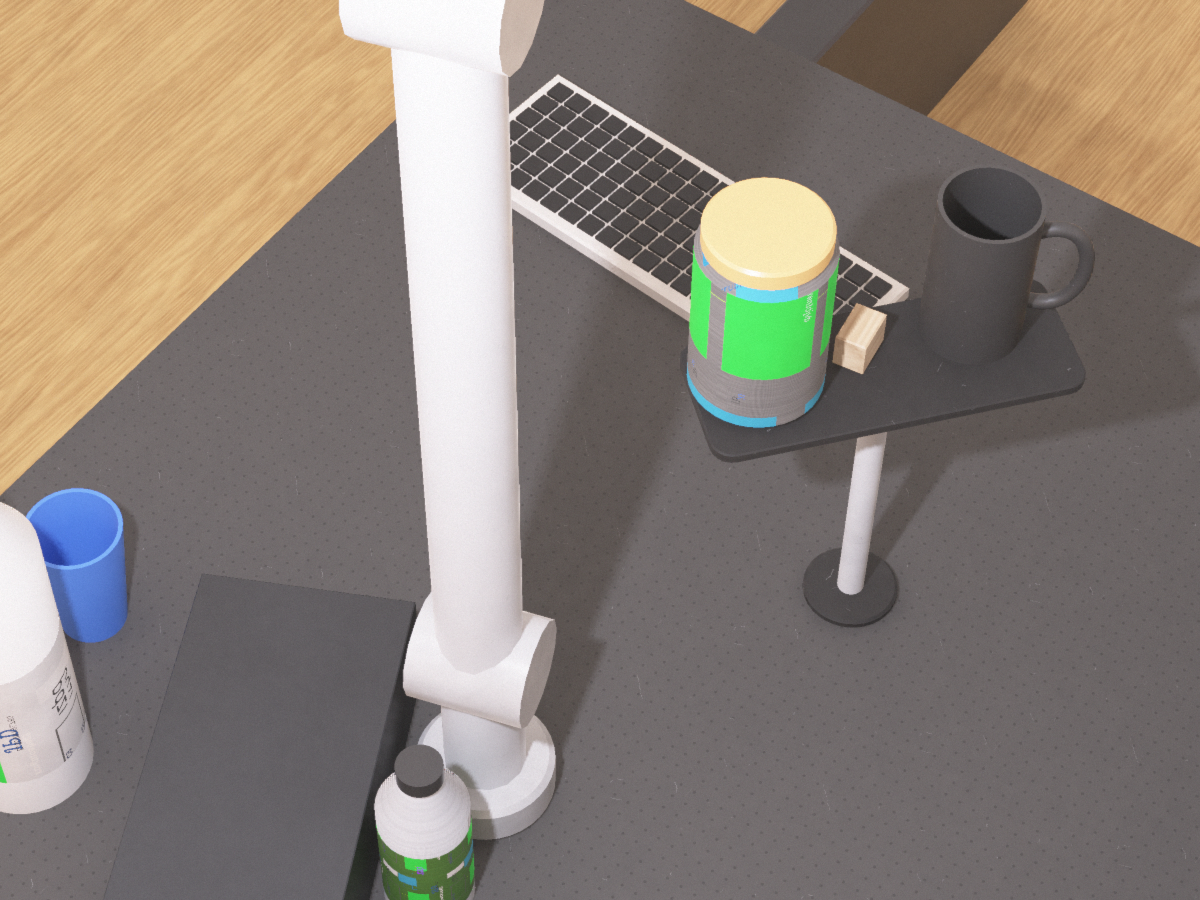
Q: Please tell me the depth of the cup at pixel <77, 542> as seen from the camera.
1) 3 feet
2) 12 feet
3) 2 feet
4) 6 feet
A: 4)
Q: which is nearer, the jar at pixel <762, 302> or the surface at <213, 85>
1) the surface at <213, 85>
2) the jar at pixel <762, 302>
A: 2)
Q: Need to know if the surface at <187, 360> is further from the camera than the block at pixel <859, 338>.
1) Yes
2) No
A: 1)
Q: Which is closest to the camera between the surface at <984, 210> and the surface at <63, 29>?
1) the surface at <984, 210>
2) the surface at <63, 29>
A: 1)
